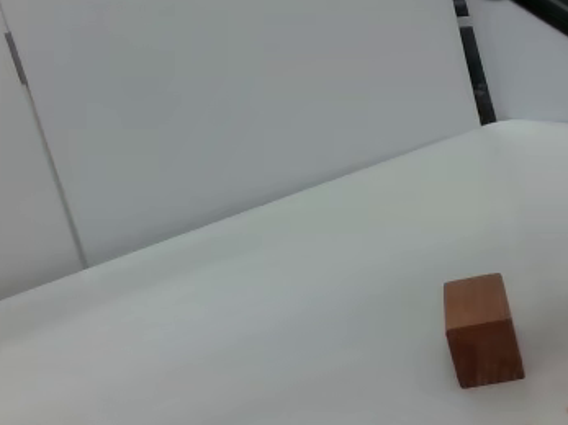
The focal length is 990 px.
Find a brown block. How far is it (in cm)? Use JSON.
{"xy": [480, 327], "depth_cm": 44.3}
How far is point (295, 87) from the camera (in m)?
0.908
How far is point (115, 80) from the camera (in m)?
0.849
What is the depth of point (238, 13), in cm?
87.8
